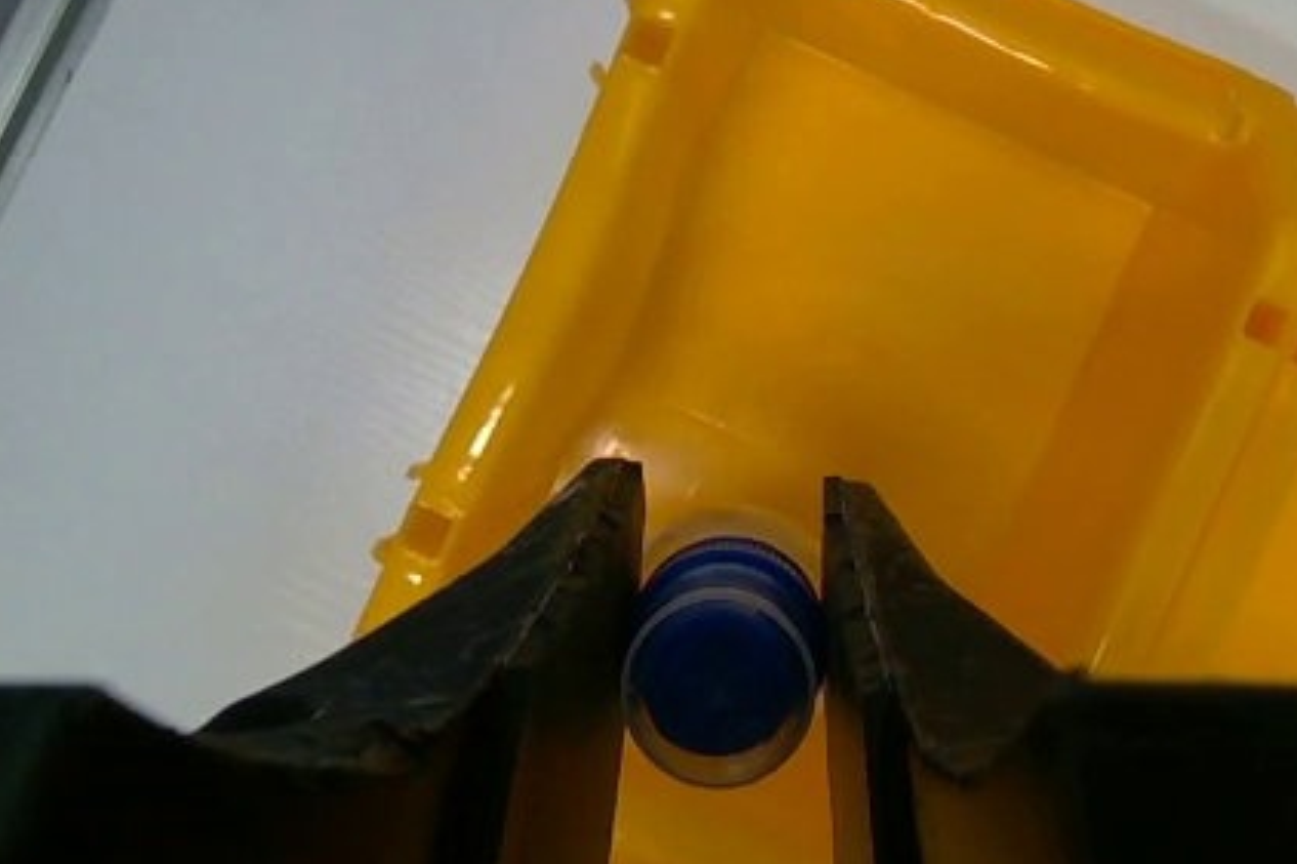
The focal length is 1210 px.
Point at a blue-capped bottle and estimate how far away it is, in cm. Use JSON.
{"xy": [726, 653], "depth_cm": 11.0}
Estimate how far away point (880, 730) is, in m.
0.074
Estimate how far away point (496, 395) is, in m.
0.198
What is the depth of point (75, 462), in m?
0.273
